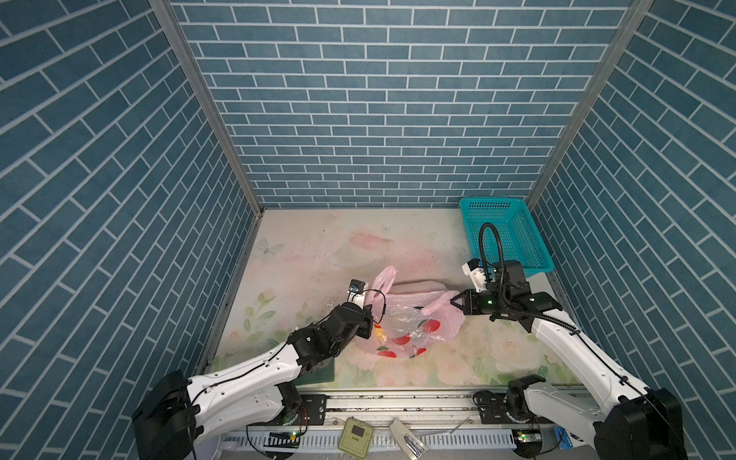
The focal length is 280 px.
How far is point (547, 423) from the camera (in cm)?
73.1
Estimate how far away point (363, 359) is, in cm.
84.3
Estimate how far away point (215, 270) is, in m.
0.959
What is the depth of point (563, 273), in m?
1.043
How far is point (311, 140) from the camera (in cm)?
101.9
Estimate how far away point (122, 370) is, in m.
0.606
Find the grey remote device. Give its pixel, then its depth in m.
(397, 427), 0.707 m
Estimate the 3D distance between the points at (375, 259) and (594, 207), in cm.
74.2
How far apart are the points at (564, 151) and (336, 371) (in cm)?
108.0
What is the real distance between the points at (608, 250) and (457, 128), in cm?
60.1
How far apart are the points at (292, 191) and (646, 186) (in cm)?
116.4
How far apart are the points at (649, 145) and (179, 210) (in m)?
1.245
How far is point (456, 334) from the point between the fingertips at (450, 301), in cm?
9.0
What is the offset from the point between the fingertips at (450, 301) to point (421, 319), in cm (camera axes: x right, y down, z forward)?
-8.9, 4.1, -4.0
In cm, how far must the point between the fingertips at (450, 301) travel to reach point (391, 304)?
17.1
